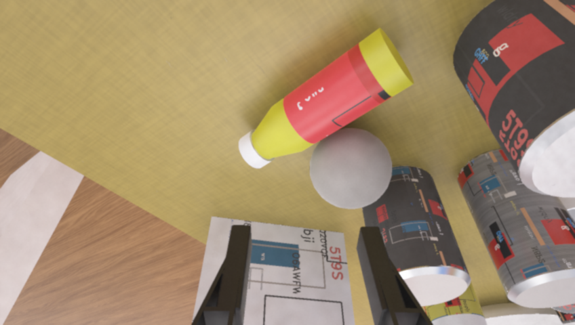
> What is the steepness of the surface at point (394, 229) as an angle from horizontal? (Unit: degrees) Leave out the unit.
90
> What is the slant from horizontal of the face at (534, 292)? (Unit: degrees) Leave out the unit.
0
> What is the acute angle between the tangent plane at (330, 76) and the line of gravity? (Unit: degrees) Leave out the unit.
19
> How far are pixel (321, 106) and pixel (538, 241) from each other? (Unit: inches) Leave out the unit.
7
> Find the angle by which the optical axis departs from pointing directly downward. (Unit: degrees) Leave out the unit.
47
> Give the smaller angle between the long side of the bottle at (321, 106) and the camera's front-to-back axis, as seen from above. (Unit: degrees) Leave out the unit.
48
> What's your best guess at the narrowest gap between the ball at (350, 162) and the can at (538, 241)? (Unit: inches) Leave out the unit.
3
